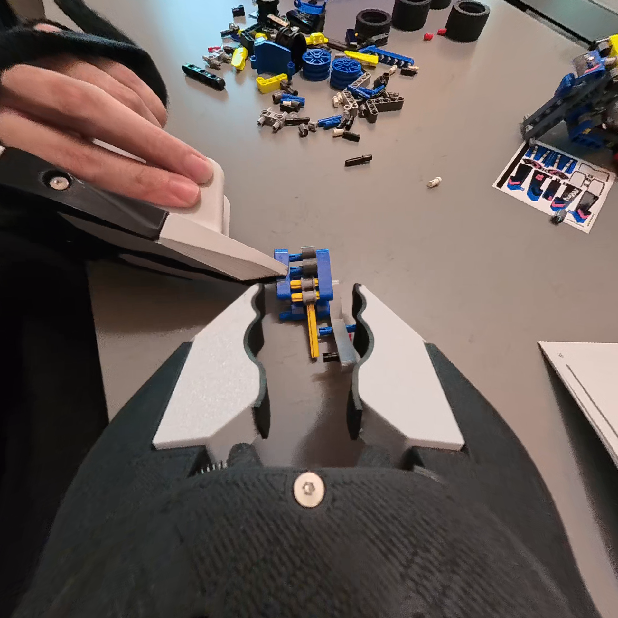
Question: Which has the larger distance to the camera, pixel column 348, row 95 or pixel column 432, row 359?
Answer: pixel column 348, row 95

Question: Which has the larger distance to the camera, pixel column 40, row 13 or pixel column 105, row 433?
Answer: pixel column 40, row 13

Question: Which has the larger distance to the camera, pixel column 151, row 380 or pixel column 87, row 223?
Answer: pixel column 87, row 223

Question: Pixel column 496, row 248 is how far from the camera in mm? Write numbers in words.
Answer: one hundred ninety-six millimetres

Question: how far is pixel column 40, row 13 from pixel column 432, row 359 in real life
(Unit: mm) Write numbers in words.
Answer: one thousand two hundred twenty-seven millimetres

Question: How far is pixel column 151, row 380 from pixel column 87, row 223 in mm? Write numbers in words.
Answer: eighty-five millimetres

